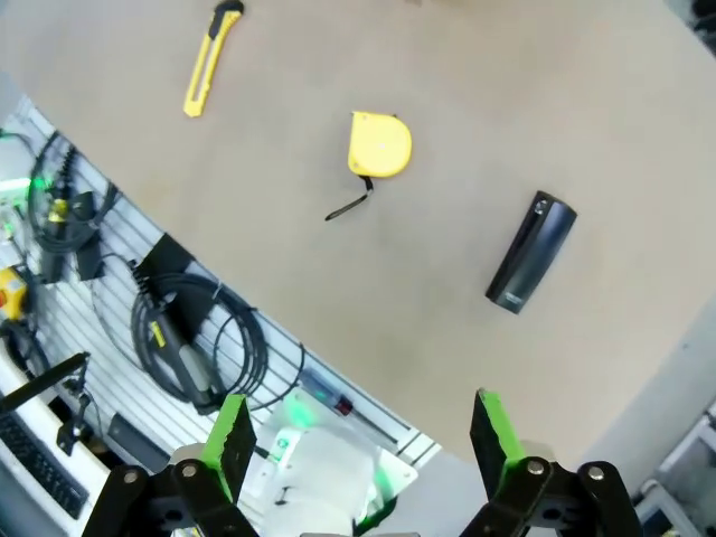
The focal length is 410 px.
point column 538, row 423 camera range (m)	0.414
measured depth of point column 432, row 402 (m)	0.422
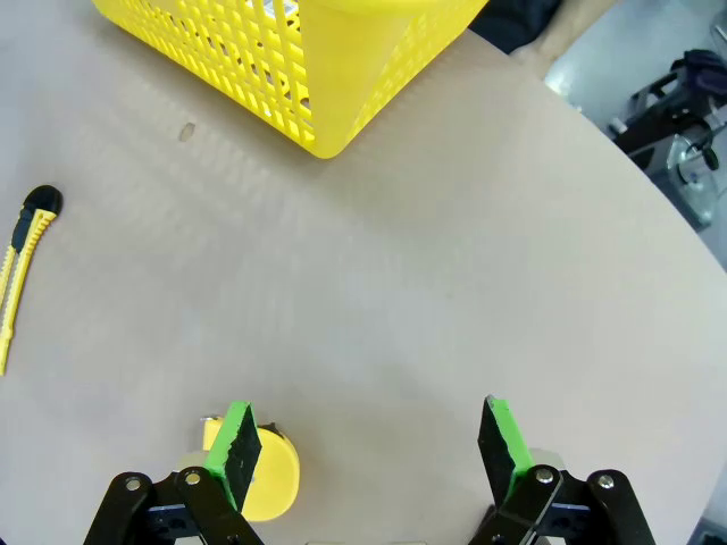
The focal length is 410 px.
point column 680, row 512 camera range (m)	0.265
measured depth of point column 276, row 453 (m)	0.215
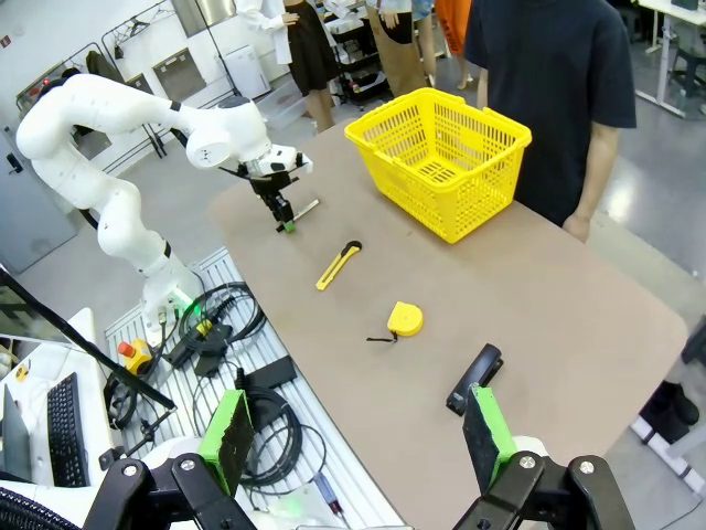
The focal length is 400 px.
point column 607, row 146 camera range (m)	0.757
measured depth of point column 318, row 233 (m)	0.958
